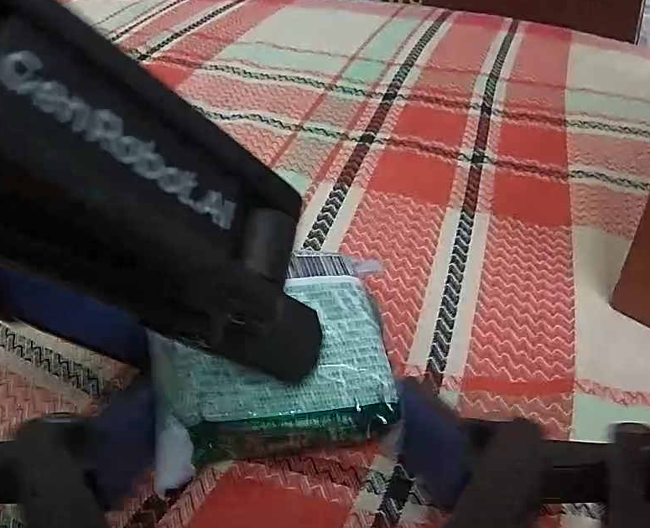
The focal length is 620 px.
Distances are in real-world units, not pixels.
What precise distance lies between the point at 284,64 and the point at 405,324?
20.9 cm

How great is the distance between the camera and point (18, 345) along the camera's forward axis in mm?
169

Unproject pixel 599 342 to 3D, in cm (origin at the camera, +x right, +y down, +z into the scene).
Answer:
(8.5, 2.5, 17.9)

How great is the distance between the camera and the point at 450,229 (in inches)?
8.84

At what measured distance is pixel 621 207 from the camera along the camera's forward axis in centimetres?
23.5

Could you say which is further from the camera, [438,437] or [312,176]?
[312,176]

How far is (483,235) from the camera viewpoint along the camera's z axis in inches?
8.72

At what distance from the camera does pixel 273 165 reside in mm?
255

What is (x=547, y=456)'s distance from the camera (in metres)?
0.087

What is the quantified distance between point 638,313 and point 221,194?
0.537ft

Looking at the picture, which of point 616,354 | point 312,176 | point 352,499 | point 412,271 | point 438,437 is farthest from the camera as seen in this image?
point 312,176

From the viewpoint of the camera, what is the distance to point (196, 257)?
67mm

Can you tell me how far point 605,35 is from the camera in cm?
42.0

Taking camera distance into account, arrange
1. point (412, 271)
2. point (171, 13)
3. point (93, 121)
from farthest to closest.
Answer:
1. point (171, 13)
2. point (412, 271)
3. point (93, 121)

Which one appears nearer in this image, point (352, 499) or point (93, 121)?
point (93, 121)

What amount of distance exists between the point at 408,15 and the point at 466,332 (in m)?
0.296

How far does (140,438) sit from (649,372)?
0.145m

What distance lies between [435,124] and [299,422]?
0.637ft

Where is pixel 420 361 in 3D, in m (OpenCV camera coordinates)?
(0.027, 0.028, 0.174)

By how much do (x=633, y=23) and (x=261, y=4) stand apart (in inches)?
11.19

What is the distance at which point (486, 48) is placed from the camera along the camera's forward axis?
14.18 inches

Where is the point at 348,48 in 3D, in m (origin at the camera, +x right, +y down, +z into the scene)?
(0.015, -0.130, 0.360)

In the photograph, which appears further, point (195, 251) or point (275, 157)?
point (275, 157)
